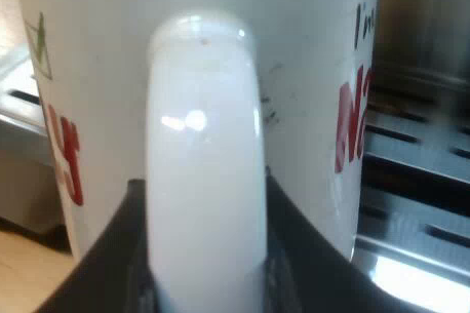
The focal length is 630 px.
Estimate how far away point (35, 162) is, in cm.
25.9
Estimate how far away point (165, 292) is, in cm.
8.1
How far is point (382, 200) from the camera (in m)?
0.23
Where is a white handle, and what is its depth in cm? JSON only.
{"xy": [205, 201], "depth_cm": 8.3}
